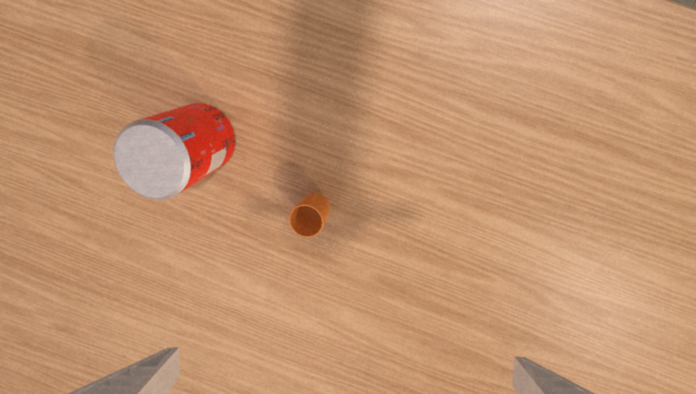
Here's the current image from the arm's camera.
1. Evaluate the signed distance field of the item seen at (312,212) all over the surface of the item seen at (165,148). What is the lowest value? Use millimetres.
89 mm
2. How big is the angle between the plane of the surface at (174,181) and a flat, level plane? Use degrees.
0 deg
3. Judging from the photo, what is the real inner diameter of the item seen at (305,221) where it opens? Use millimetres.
34 mm
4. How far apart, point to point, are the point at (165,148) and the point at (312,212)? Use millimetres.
173 mm
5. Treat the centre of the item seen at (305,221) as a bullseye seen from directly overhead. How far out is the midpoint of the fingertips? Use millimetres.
136 mm
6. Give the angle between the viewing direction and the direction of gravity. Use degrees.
22 deg
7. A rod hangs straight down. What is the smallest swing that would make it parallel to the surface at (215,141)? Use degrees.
0 deg
